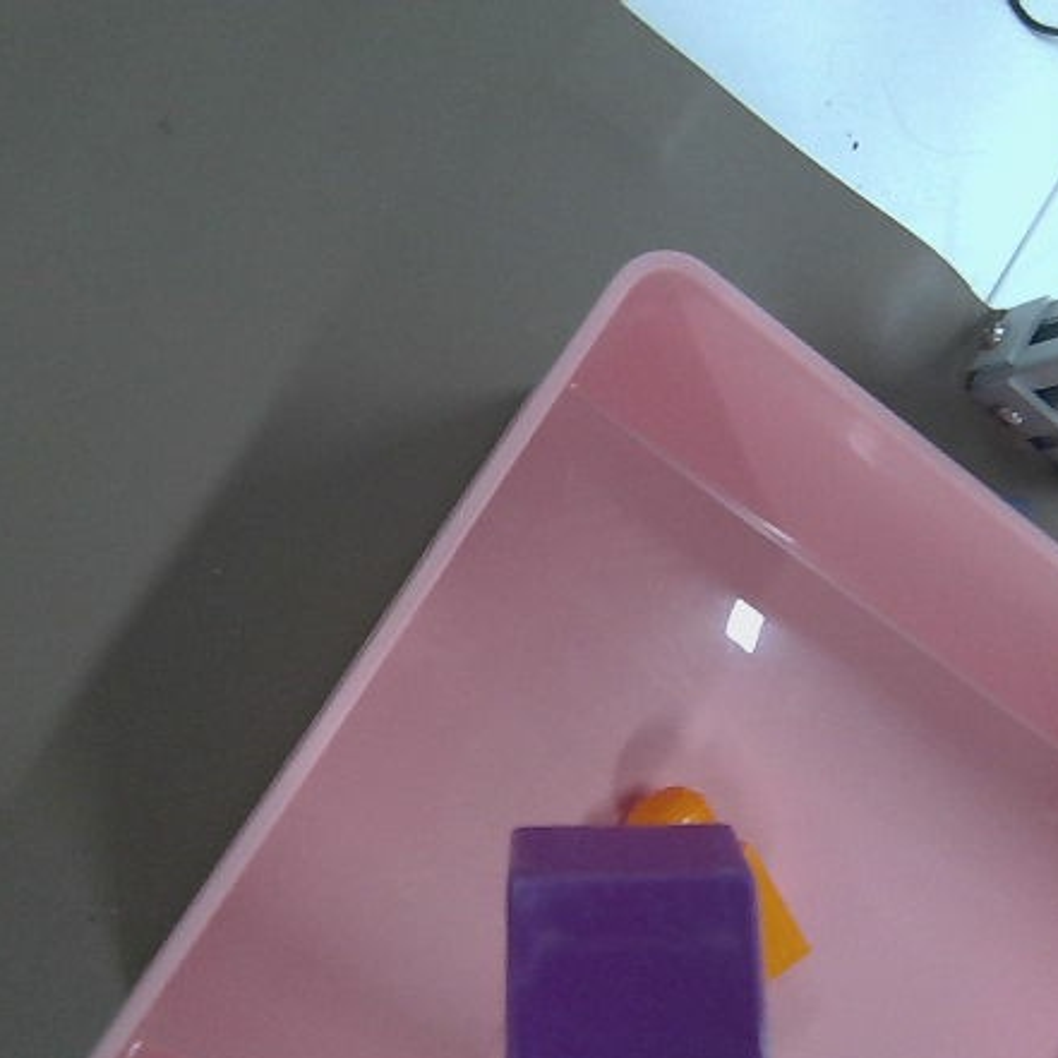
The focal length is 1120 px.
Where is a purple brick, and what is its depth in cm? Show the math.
Pixel: (634, 936)
Edge pixels: (509, 988), (759, 988)
Size in pixels = 759 − 509 = 250 px
True size ≈ 3.0 cm
Distance = focal length × true size / size in pixels = 1120 × 3.0 / 250 = 13.4 cm
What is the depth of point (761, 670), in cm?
35.6
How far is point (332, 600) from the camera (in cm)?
32.4
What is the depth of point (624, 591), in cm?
34.5
